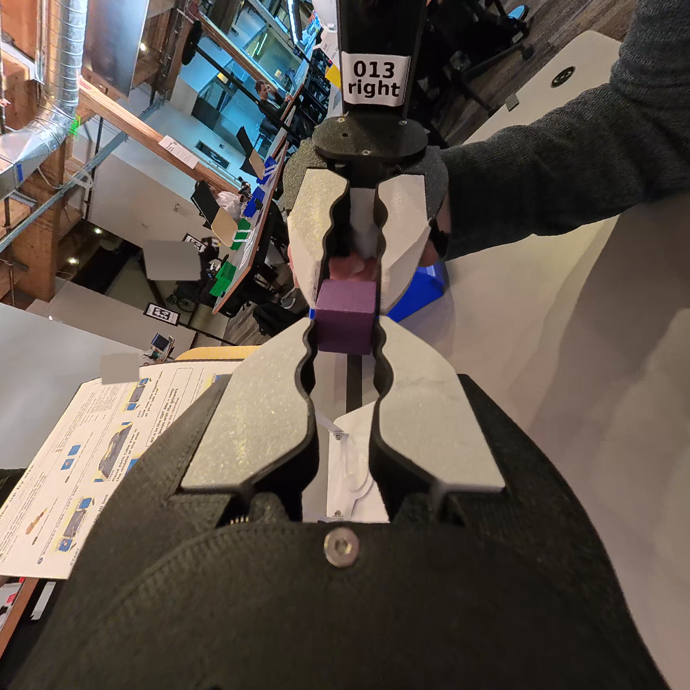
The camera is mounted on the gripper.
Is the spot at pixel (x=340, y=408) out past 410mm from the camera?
yes
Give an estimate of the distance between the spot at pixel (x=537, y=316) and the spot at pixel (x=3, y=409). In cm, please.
Approximately 488cm.
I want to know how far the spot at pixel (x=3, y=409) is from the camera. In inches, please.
It's 124in away.
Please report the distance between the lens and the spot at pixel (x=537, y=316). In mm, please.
370mm or so.
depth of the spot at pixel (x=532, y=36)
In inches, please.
Maybe 71in.
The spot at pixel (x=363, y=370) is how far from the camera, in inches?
Roughly 24in from the viewpoint.
